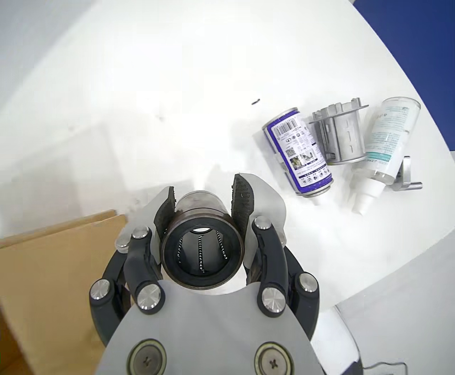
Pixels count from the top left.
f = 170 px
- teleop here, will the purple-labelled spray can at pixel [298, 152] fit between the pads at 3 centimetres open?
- No.
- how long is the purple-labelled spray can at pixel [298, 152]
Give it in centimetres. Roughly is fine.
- 10 centimetres.
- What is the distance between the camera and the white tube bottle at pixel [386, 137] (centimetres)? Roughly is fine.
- 17 centimetres.
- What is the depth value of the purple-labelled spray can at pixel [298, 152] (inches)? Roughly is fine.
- 7 inches.
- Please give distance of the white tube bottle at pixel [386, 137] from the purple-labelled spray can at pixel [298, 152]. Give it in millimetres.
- 102 millimetres.
